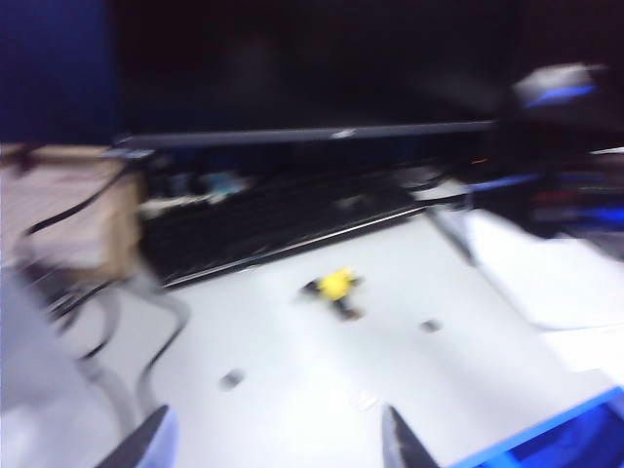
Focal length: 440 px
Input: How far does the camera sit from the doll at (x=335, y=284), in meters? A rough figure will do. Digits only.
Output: 0.54
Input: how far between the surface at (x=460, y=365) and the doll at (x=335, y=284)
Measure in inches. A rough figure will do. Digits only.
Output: 7
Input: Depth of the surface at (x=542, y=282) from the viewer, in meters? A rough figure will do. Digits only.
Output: 0.63
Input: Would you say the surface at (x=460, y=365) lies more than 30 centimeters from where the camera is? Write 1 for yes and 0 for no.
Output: 1
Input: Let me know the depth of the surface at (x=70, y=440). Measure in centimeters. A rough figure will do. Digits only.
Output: 35
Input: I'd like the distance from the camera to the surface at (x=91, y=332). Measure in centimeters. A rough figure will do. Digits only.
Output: 47
